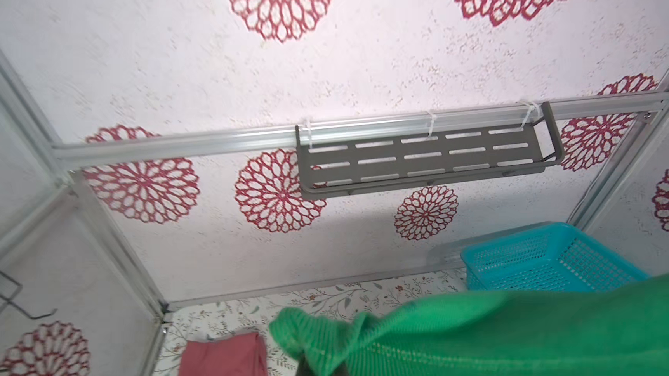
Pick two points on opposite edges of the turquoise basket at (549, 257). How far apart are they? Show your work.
True span: about 36.8 cm
Edges: (461, 255), (621, 258)
Apparent span = sqrt((621 - 461)^2 + (258 - 255)^2) = 160 px
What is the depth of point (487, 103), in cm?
51.8
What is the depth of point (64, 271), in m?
0.475
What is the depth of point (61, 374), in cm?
44.9
